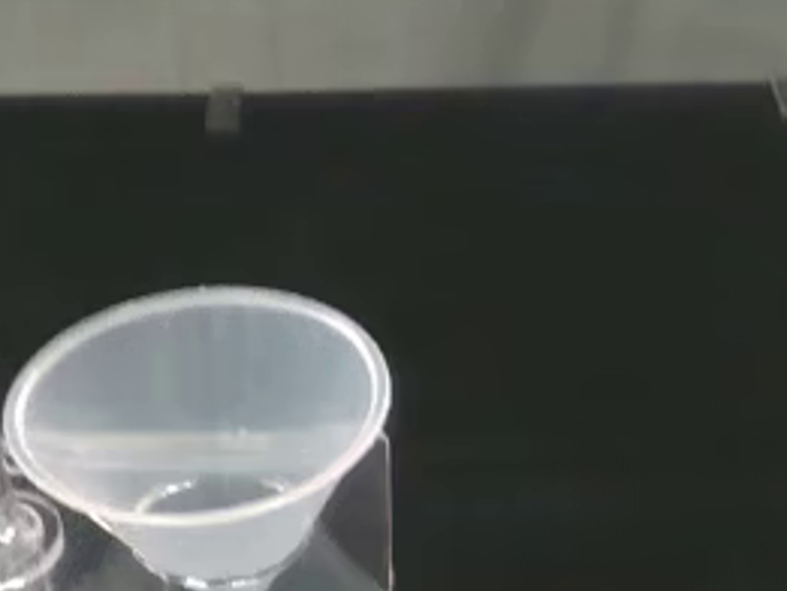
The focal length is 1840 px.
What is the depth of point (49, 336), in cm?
83.7
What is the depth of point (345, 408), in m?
0.447
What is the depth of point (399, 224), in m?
0.914
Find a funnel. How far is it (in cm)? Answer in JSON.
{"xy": [194, 417], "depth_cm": 47.9}
